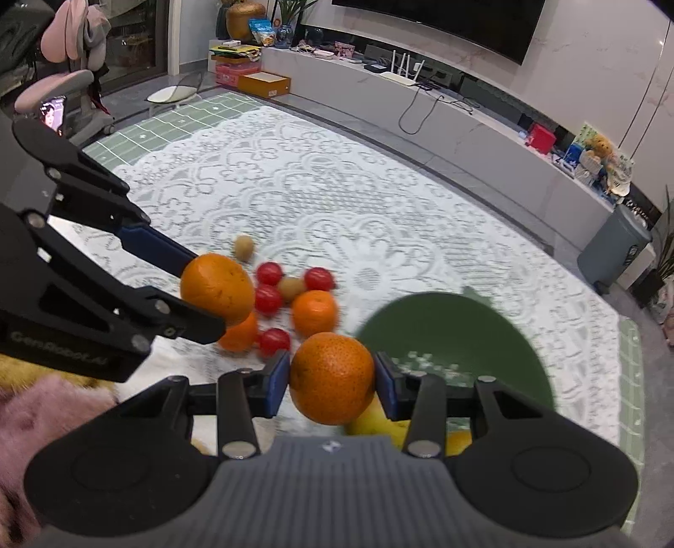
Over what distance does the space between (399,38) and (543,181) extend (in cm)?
118.4

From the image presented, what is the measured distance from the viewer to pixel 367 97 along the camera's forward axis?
159.7 centimetres

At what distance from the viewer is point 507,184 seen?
1.438 m

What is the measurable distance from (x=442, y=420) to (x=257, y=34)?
2.502 m

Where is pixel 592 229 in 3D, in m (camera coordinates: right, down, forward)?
(1.382, -0.290, 1.239)

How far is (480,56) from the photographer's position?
1269mm

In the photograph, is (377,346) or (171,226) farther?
(171,226)

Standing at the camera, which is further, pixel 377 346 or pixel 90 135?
pixel 90 135

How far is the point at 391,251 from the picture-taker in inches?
15.97

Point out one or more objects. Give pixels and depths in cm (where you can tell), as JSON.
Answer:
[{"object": "green bowl", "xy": [455, 333], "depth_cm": 28.5}, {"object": "lace cloth", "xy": [337, 202]}]

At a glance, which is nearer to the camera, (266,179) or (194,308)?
(194,308)

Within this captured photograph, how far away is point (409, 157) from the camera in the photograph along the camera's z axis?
59.79 inches

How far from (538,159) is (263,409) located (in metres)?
1.704

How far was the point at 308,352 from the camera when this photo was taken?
13.6 centimetres

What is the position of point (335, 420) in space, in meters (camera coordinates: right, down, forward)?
(0.001, 0.059, 0.127)

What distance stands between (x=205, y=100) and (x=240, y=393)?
811 millimetres

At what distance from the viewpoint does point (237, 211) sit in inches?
15.90

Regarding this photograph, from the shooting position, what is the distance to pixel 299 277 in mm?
355
